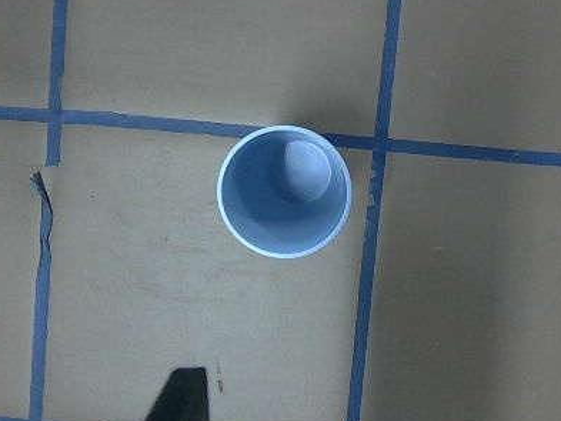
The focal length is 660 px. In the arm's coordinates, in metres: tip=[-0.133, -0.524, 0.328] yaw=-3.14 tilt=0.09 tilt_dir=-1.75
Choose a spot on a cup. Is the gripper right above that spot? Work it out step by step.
Cup: pixel (284, 193)
Spot straight below the gripper: (366, 214)
Error right in the picture ≈ -0.061 m
Error up in the picture ≈ 0.017 m
Picture right, in the arm's axes = (cos(yaw), sin(yaw)) = (cos(-3.14), sin(-3.14)) = (-1.000, -0.002)
Picture up, in the arm's axes = (-sin(yaw), cos(yaw)) = (0.002, -1.000)
Move = error right × picture right + error up × picture up = -0.061 × (-1.000, -0.002) + 0.017 × (0.002, -1.000) = (0.061, -0.017) m
New position = tip + move = (-0.133, -0.524) + (0.061, -0.017) = (-0.072, -0.541) m
Length of the move = √(0.061² + (-0.017)²) = 0.063 m
Lined up (within 0.02 m)? 0.063 ≥ 0.02, so no
